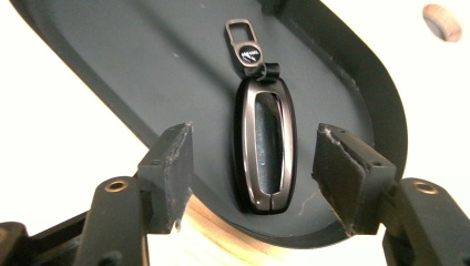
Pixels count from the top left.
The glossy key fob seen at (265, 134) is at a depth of 15.2 cm.
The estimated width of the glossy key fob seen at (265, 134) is 3.8 cm.
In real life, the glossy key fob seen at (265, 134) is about 8.1 cm long.
